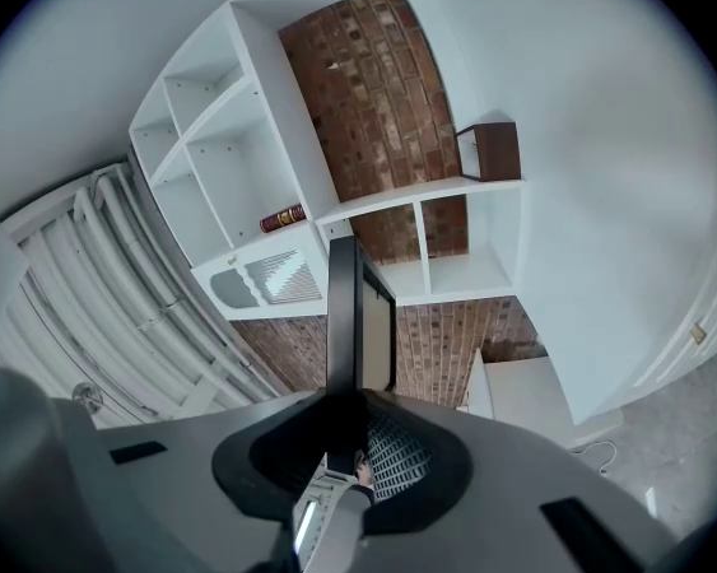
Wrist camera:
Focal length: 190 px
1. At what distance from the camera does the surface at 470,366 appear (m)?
1.093 metres
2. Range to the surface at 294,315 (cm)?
66.7 centimetres
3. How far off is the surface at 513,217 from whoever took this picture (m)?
0.390 metres
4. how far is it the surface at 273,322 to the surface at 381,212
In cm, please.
103.2 centimetres
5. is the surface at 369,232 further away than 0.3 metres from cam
yes
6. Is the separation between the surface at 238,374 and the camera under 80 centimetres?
no
